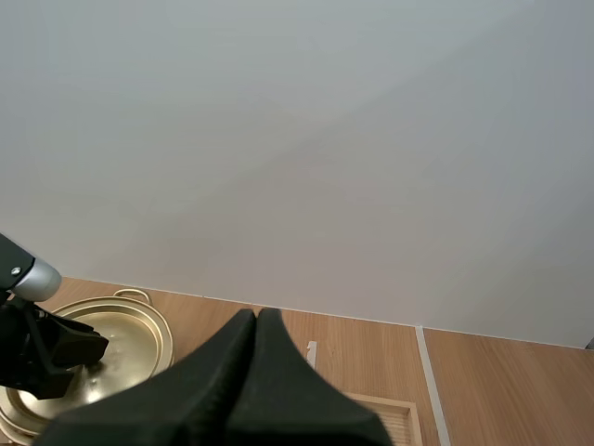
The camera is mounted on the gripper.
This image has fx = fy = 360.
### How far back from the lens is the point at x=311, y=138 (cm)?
Approximately 42.2 cm

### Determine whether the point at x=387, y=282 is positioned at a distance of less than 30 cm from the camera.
No

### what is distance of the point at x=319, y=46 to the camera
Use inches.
Approximately 14.5 in

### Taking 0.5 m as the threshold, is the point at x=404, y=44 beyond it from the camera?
No

